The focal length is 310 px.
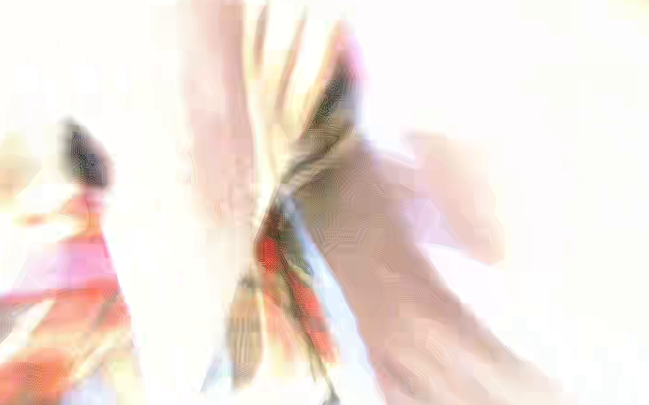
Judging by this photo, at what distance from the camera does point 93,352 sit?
4.51 inches

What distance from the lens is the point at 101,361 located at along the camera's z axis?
0.264 ft

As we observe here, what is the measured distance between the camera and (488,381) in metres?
0.084

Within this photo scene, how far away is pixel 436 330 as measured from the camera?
14.9cm

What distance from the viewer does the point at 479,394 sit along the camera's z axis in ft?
0.288
